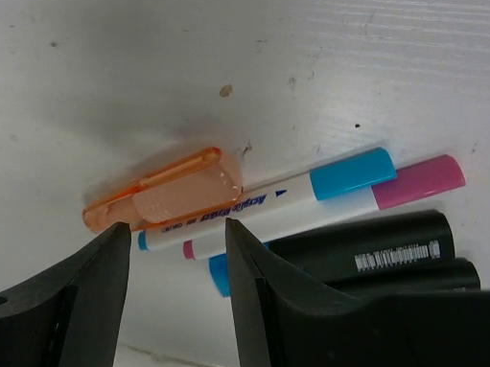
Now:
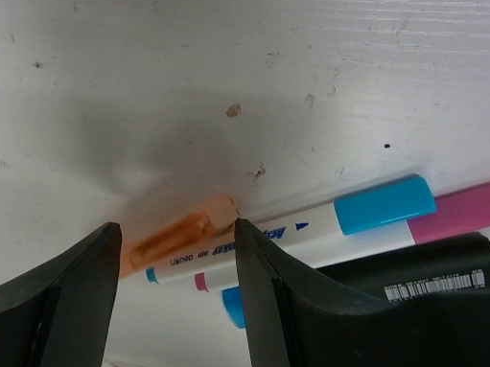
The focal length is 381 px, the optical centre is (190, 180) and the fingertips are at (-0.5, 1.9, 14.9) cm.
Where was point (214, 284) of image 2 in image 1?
[201, 252]
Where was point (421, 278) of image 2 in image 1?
[386, 248]
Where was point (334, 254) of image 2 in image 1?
[308, 219]
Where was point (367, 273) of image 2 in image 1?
[340, 242]
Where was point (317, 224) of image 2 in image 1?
[294, 191]
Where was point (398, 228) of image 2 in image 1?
[364, 195]
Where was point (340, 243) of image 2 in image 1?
[314, 209]
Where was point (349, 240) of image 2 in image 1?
[322, 205]
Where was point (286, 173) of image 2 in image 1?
[269, 147]
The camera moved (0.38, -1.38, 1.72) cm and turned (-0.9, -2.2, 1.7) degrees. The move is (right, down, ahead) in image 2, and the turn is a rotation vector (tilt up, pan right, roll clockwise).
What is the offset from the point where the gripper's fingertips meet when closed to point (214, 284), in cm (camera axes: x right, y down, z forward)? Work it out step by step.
Match in image 1: (201, 252)
Lens distortion: small
Corrected for the turn = (201, 252) rotated by (0.9, 2.2, -1.7) degrees = (218, 245)
Disparity in y = 245 − 284 = -39 px
Pixels from centre = 245 − 180 = 65 px
Depth = (focal length × move down − pixels from centre × move ahead) / disparity = (381 × (-1.38) − 65 × 1.72) / (-39) = (-525.78 − 111.8) / (-39) = -637.58 / (-39) = 16.3 cm
Right of the camera = (x − centre x) × depth / focal length = (214 − 190) × 16.3 / 381 = 1.0 cm
Down from the camera = (y − centre y) × depth / focal length = (284 − 180) × 16.3 / 381 = 4.4 cm
From the fingertips = (right, down, depth) − fingertips = (1.0, 4.4, 16.3) − (-0.5, 1.9, 14.9) = (1.5, 2.5, 1.4) cm
Between the fingers? no
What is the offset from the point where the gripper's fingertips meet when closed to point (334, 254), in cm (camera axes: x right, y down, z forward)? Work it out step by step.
Match in image 1: (308, 219)
Lens distortion: small
Corrected for the turn = (308, 219) rotated by (0.9, 2.2, -1.7) degrees = (325, 210)
Disparity in y = 210 − 254 = -44 px
Pixels from centre = 210 − 180 = 30 px
Depth = (focal length × move down − pixels from centre × move ahead) / disparity = (381 × (-1.38) − 30 × 1.72) / (-44) = (-525.78 − 51.6) / (-44) = -577.38 / (-44) = 13.1 cm
Right of the camera = (x − centre x) × depth / focal length = (334 − 190) × 13.1 / 381 = 5.0 cm
Down from the camera = (y − centre y) × depth / focal length = (254 − 180) × 13.1 / 381 = 2.5 cm
From the fingertips = (right, down, depth) − fingertips = (5.0, 2.5, 13.1) − (-0.5, 1.9, 14.9) = (5.5, 0.6, -1.8) cm
Between the fingers? no
